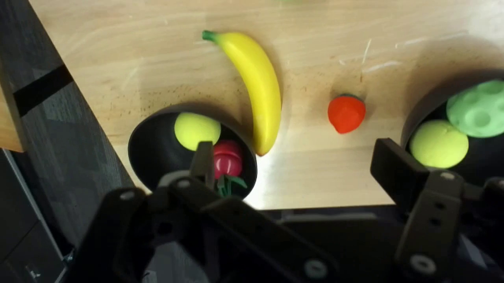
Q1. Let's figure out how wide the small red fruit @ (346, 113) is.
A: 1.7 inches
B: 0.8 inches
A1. A

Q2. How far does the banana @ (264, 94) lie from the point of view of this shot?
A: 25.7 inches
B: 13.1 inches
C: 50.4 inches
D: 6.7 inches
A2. B

